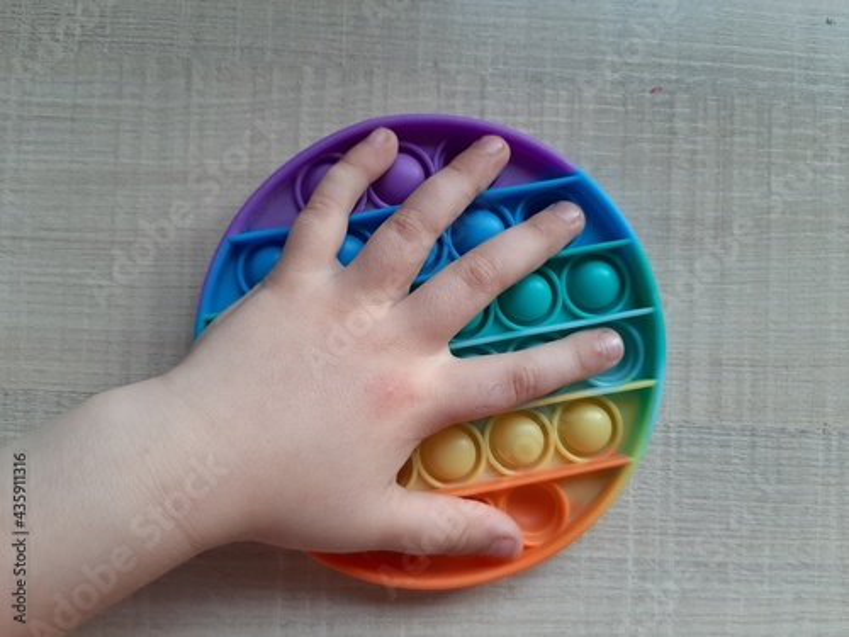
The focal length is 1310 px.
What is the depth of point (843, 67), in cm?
37.0
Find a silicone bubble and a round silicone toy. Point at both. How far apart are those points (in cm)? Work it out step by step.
Silicone bubble: pixel (450, 456), depth: about 34.7 cm
Round silicone toy: pixel (542, 306), depth: about 34.9 cm
Gap in the image plane: about 4.6 cm
Depth gap = 34.9 - 34.7 = 0.2 cm
Straight-line distance = sqrt(gap in the image plane^2 + depth gap^2) = sqrt(4.6^2 + 0.2^2) = 4.6 cm
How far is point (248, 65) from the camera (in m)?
0.36
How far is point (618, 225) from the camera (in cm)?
35.2
